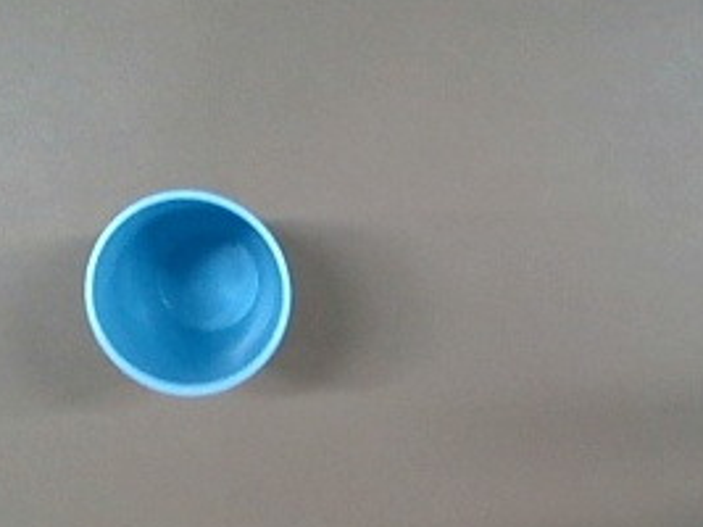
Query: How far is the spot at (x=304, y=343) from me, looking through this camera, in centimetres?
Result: 50.4
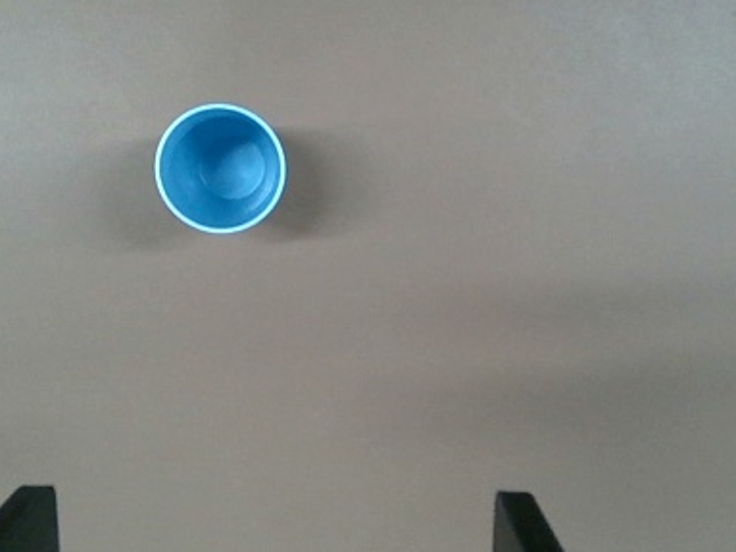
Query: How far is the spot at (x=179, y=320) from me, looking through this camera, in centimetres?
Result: 56.3
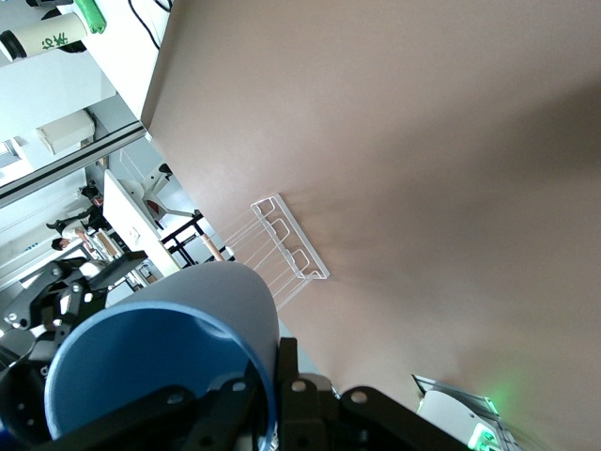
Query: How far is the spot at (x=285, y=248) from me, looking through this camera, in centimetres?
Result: 94.8
